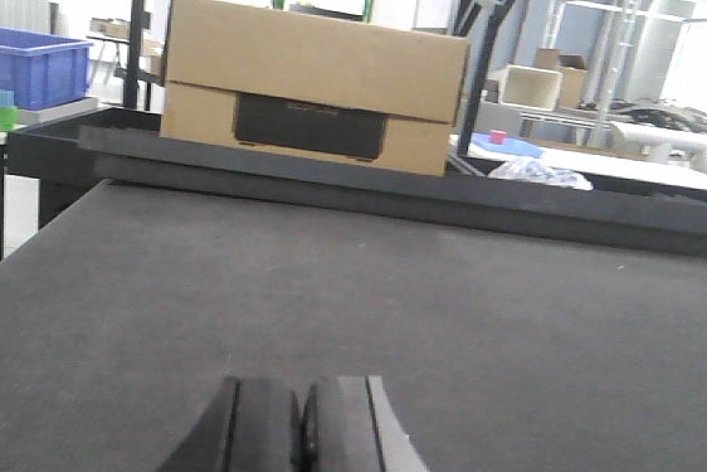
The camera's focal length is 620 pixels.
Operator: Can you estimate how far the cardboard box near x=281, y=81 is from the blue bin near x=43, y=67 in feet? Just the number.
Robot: 3
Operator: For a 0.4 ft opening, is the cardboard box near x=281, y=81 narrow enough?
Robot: nope
